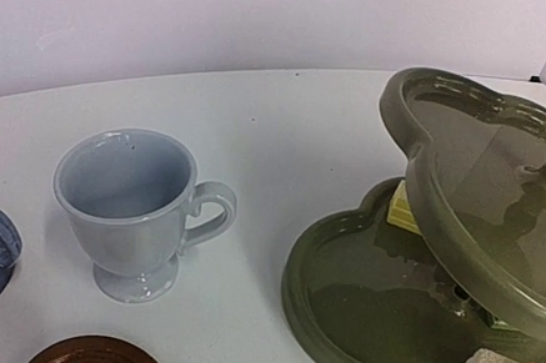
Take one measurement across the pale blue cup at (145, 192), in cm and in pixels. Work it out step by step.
Actual span: about 8.8 cm
Edge pixels: (88, 252), (186, 150)
Span in the image = sqrt((186 - 88)^2 + (252 - 150)^2) = 141 px
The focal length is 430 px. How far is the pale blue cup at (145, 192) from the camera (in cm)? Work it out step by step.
Depth = focal length * actual span / span in the image = 430 * 8.8 / 141 = 26.8 cm
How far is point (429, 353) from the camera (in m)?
0.287
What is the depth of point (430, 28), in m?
0.619
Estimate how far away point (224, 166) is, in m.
0.405
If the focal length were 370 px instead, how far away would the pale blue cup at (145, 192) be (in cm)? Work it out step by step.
Depth = focal length * actual span / span in the image = 370 * 8.8 / 141 = 23.1 cm
